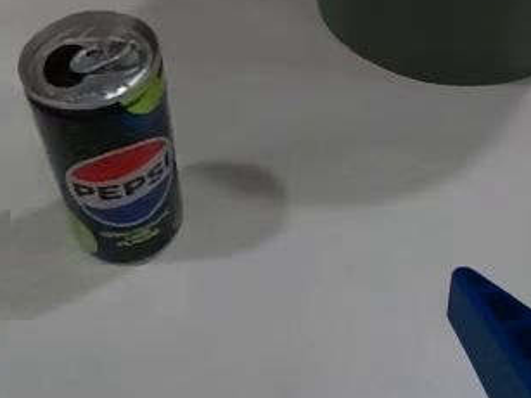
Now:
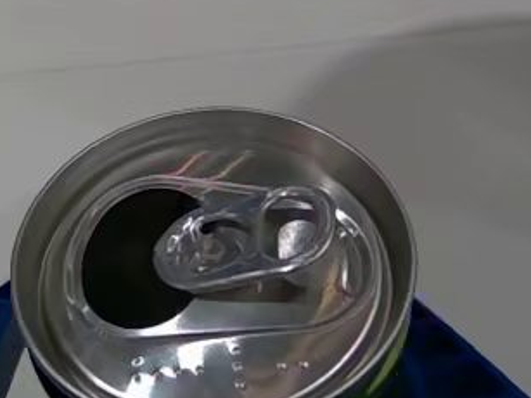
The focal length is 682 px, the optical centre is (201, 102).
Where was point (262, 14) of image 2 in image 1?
out of view
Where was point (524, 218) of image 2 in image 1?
[262, 60]
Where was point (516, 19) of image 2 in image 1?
out of view
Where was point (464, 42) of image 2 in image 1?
out of view
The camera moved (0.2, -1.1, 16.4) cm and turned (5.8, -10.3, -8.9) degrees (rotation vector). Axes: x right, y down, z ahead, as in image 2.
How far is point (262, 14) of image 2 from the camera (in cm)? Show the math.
Same point in image 1: out of view, so can't triangulate
Depth ≈ 32.0 cm
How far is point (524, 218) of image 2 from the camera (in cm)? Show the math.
Same point in image 1: (262, 60)
Lens distortion: small
Corrected for the turn = (262, 60) rotated by (-5.8, 10.3, 8.9) degrees = (389, 149)
Disparity in x = 389 - 524 = -135 px
Pixels from centre = 389 - 201 = 188 px
Depth = (focal length · move right - pixels from centre · move ahead) / disparity = (682 · 0.2 - 188 · 16.4) / (-135) = (136.4 - 3083.2) / (-135) = -2946.8 / (-135) = 21.8 cm
